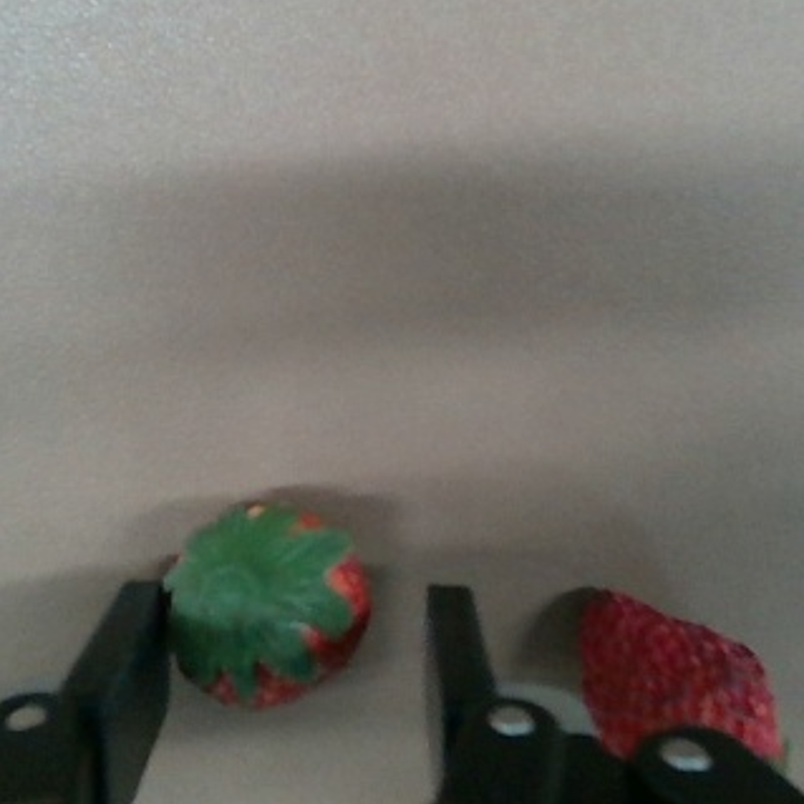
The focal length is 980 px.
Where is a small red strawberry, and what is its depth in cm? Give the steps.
Position in the image: (659, 671)
Edges: (582, 673), (764, 676)
Size in pixels = sqrt((764 - 582)^2 + (676 - 673)^2) = 182 px
Actual size ≈ 2.9 cm
Distance = focal length * actual size / size in pixels = 980 * 2.9 / 182 = 15.6 cm
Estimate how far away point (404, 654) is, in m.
0.17
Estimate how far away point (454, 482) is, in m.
0.17
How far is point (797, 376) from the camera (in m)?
0.17
